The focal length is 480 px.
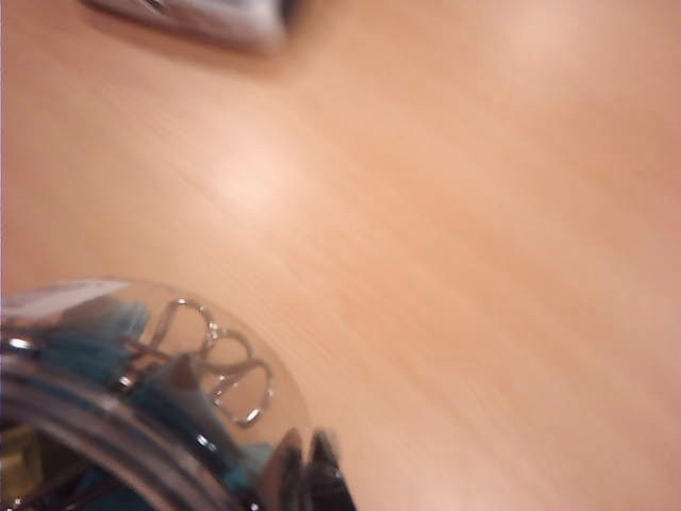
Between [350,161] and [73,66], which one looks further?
[73,66]

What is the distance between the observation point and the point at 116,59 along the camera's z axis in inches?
13.62

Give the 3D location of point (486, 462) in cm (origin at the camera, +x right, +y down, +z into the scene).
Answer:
(6.8, 10.1, 23.7)

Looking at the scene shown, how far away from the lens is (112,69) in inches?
13.46

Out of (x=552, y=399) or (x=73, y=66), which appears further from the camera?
(x=73, y=66)

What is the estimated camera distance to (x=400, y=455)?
23.8 centimetres

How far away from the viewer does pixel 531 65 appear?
338 mm

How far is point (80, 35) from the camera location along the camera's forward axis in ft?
1.168

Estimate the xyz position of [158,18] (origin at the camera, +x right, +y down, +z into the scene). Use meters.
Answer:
(-0.132, -0.165, 0.341)

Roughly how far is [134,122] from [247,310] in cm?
15.6

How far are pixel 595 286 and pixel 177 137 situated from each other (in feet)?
0.890

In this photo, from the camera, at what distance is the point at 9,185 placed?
305mm

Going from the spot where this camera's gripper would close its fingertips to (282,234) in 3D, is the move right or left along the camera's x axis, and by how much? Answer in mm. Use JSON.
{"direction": "left", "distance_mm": 29}

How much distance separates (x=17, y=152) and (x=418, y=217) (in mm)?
261

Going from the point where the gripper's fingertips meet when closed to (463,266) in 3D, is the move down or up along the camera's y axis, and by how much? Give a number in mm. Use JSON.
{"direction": "up", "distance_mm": 30}

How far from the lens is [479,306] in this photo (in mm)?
269

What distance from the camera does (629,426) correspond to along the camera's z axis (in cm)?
24.3

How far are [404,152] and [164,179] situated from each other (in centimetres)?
15.3

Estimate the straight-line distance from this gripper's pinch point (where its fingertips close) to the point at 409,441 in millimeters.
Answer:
160

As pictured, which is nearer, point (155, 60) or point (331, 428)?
point (331, 428)

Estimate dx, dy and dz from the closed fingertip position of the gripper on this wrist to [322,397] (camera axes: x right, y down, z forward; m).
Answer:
(-0.003, 0.037, 0.154)

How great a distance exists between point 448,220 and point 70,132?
0.827 feet

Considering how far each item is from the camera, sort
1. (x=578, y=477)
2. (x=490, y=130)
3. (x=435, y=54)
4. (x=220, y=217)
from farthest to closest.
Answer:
(x=435, y=54) → (x=490, y=130) → (x=220, y=217) → (x=578, y=477)

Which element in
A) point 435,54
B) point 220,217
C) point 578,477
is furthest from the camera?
point 435,54

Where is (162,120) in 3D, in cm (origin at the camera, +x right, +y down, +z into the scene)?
(-12.3, -8.9, 32.3)

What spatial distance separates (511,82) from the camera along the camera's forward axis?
0.332m

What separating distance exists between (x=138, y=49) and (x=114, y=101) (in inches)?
1.89
